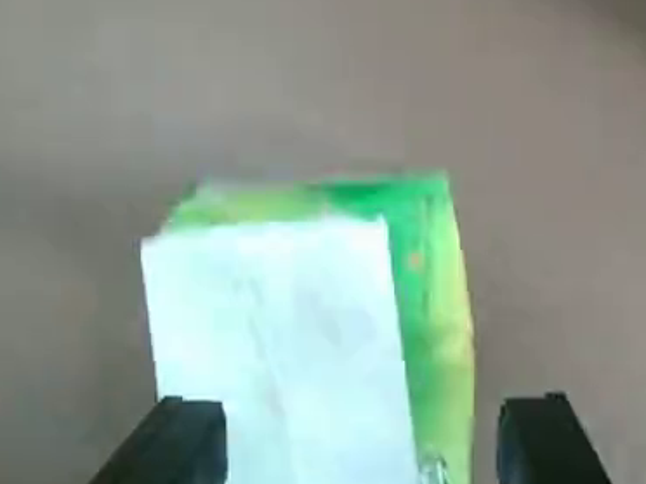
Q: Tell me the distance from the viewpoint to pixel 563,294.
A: The depth is 30.7 centimeters.
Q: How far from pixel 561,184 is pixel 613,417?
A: Roughly 11.6 centimeters.
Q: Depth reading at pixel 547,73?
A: 29.7 centimeters from the camera.
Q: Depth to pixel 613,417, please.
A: Roughly 31.4 centimeters from the viewpoint.
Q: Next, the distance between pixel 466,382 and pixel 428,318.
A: 3.1 centimeters or so.
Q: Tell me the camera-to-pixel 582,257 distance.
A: It's about 30.6 centimeters away.
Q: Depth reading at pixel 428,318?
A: About 24.9 centimeters.
